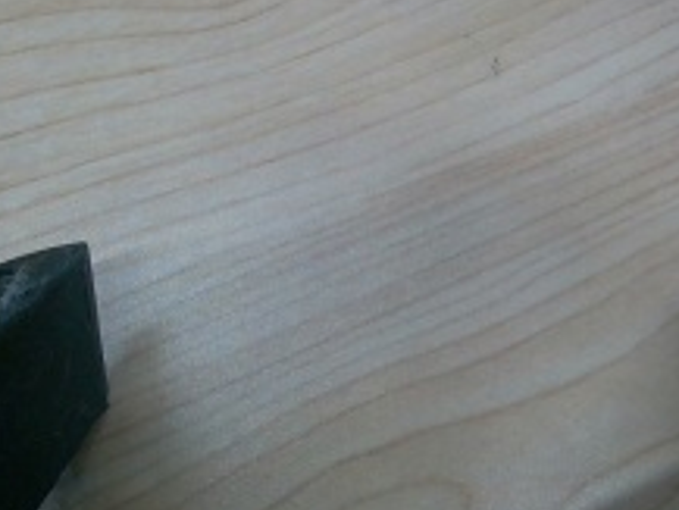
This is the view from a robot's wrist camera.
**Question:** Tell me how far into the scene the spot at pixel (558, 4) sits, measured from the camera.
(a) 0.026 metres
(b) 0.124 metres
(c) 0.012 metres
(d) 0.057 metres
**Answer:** b

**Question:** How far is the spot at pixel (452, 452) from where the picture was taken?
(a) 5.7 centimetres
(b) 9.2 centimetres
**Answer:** b

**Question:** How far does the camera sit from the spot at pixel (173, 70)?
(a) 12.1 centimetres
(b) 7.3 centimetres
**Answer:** a

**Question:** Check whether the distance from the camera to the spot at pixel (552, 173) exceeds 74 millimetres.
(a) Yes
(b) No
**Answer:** a

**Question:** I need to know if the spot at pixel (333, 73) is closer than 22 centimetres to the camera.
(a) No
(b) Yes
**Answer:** b

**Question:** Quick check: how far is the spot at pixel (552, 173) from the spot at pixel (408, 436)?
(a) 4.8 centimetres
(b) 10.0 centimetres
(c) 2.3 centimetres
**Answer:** a

